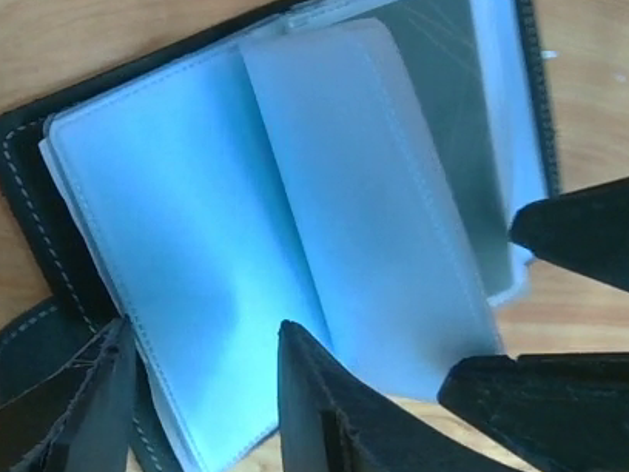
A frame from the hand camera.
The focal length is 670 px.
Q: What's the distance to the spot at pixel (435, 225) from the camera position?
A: 13.9 cm
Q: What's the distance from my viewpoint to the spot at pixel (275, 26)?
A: 15.6 cm
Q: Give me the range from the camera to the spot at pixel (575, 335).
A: 25.8 cm
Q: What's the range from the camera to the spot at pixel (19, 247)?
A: 13.9 cm
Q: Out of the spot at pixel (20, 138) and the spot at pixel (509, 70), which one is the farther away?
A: the spot at pixel (509, 70)
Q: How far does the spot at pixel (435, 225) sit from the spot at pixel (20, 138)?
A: 8.6 cm
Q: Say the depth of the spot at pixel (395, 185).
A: 13.9 cm
